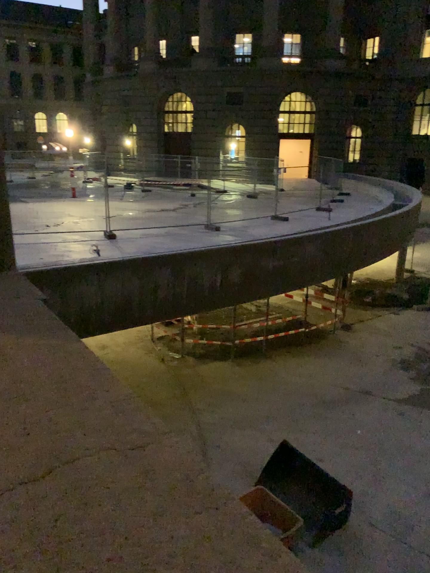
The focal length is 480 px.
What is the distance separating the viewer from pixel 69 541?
0.60m

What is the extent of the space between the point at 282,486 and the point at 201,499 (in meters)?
0.12

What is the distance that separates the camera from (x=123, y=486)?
0.69 m

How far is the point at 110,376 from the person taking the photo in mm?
1034

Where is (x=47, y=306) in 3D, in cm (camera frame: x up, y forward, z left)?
(-8, 146, 51)

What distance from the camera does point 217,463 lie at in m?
0.77

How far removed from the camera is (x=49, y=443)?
2.57 ft

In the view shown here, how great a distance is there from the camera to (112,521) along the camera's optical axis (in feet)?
2.05

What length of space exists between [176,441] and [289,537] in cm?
25

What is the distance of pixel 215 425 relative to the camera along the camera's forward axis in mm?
910

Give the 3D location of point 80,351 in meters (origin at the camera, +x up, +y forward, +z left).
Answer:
(-0.17, 1.14, 0.32)

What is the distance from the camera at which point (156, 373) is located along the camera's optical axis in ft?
3.66

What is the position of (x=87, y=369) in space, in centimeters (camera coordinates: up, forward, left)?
(-20, 105, 28)

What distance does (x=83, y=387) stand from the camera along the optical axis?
964 millimetres
